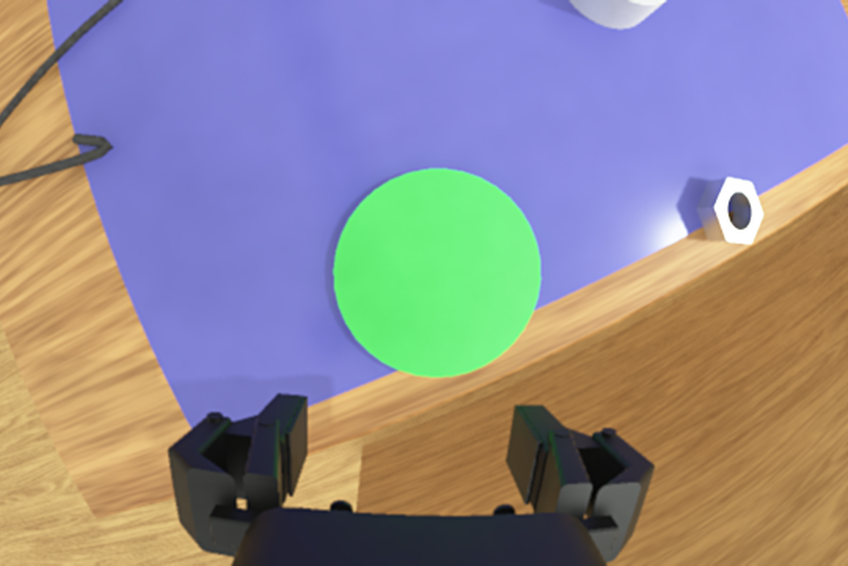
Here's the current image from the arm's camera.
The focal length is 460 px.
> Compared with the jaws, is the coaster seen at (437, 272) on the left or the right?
From what I can see, right.
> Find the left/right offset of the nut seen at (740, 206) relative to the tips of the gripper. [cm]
That's 18.3 cm to the right.
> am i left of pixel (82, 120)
nope
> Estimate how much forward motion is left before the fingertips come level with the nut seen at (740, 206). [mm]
About 66 mm.
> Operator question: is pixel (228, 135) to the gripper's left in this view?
yep
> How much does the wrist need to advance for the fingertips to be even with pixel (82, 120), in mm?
I'd say 70 mm.
